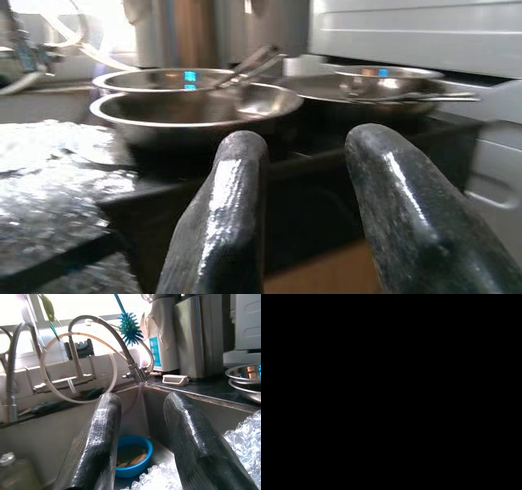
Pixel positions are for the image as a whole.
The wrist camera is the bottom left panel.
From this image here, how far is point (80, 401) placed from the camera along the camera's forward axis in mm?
502

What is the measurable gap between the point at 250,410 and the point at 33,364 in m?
0.565

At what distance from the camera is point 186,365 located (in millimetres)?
505

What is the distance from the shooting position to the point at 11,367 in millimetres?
317

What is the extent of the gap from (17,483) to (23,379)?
0.279 m

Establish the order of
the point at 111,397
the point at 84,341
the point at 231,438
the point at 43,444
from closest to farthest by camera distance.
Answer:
1. the point at 111,397
2. the point at 231,438
3. the point at 43,444
4. the point at 84,341

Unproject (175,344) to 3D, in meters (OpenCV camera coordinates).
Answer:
(0.141, -0.157, 0.528)

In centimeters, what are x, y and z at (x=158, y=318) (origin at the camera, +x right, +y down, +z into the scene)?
(8.5, -23.3, 51.7)

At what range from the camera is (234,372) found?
33.5 cm

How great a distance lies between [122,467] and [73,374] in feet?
1.101

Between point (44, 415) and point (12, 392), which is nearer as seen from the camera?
point (12, 392)

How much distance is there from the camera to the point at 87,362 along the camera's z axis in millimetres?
543

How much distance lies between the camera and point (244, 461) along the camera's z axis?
0.137 m

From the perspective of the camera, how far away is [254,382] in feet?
0.881

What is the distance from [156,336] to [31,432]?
0.488m

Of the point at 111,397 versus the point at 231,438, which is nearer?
the point at 111,397

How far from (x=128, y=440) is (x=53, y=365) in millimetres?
359

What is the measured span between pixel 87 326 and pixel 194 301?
1.036 ft

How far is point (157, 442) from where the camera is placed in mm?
608

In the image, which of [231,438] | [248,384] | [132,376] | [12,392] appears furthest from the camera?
[132,376]

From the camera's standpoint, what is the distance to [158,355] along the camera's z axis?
57.5cm

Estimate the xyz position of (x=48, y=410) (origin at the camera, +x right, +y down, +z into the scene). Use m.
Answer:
(-0.248, 0.052, 0.485)
